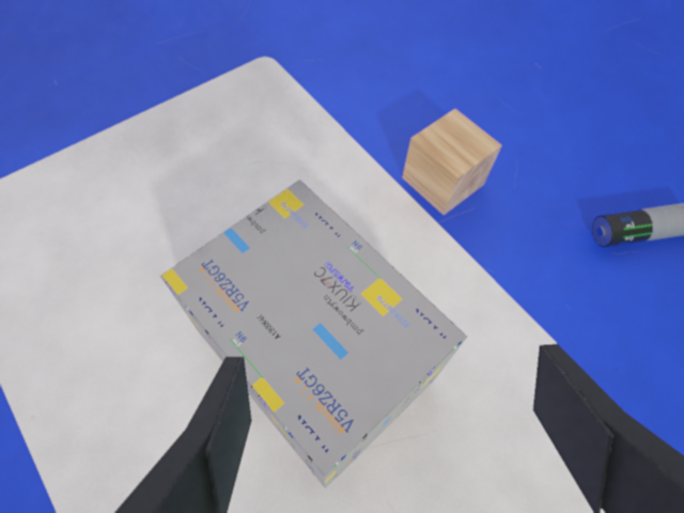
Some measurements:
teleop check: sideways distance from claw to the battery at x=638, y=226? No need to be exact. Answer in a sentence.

To be in line with the battery at x=638, y=226, the fingertips should slide 18cm to the right.

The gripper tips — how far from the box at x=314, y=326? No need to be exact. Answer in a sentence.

Measured from the fingertips, the box at x=314, y=326 is 8cm away.

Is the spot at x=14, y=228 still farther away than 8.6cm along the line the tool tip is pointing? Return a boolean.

True

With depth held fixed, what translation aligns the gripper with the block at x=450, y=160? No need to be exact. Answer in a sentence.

You point straight at the block at x=450, y=160 after moving 5cm to the right and 3cm up.

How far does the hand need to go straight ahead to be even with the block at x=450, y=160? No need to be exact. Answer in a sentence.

Along the tool axis, the block at x=450, y=160 sits beyond the tool tip by 19cm.

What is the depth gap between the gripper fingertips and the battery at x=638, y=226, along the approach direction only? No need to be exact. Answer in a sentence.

The battery at x=638, y=226 lies ahead of the gripper tips, along the gripper axis, by 19cm.

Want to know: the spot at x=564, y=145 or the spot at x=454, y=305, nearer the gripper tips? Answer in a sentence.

Checking the spot at x=564, y=145 against the spot at x=454, y=305, the one nearer my gripper is the spot at x=454, y=305.

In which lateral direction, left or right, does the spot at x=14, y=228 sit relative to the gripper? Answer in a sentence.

Compared with the jaws, the spot at x=14, y=228 is off to the left.

